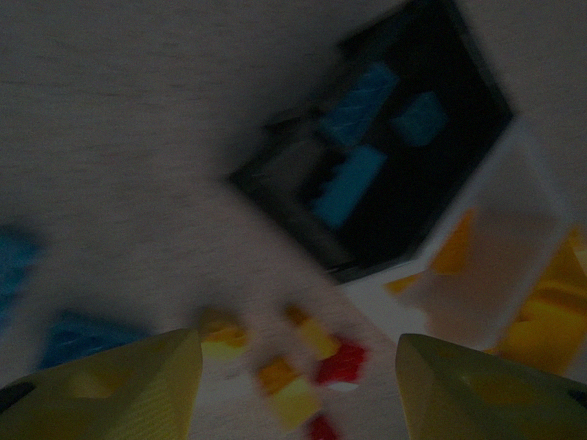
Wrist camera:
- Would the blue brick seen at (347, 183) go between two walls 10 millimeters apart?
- No.
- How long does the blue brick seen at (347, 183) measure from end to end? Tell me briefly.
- around 66 millimeters
